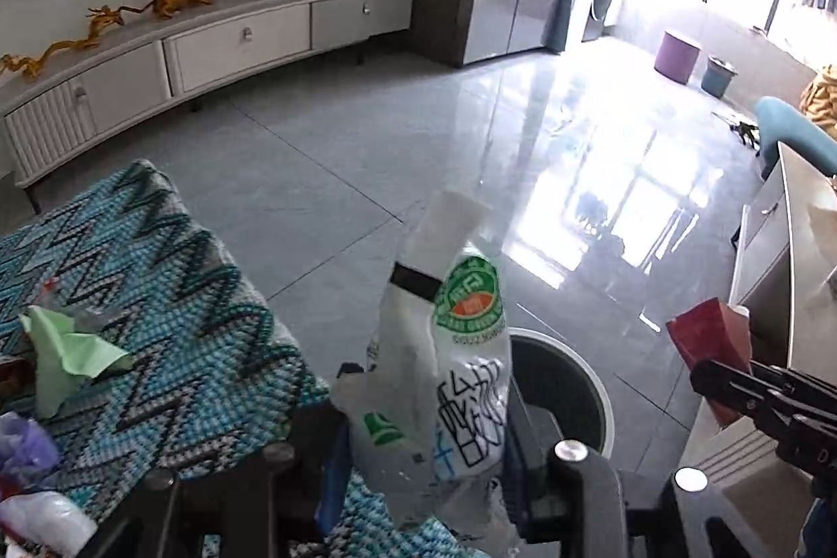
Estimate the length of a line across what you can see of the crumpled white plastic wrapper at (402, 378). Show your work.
Physical size ≈ 4.1 cm
Edge pixels: (336, 381), (510, 374)
Size in the image = √((510 - 336)² + (381 - 374)²) = 174 px
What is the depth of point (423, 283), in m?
0.09
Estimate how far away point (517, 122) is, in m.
1.50
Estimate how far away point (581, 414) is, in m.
0.49
